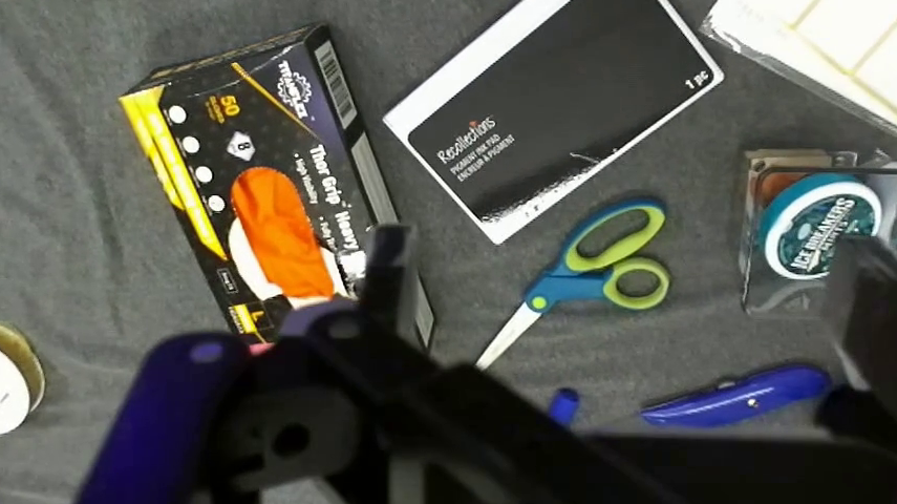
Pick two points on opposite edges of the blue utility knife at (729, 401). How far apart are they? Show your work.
Real span ≈ 13.9 cm
Edges: (651, 425), (826, 373)
Span in pixels = √((826 − 651)² + (425 − 373)²) = 183 px
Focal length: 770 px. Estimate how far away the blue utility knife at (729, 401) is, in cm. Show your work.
Depth = focal length × real span ÷ span in pixels = 770 × 13.9 ÷ 183 = 58.5 cm
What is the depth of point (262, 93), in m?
0.483
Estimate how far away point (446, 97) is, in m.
0.531
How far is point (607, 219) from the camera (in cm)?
55.9
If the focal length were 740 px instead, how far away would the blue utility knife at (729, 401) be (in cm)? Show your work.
Depth = focal length × real span ÷ span in pixels = 740 × 13.9 ÷ 183 = 56.2 cm
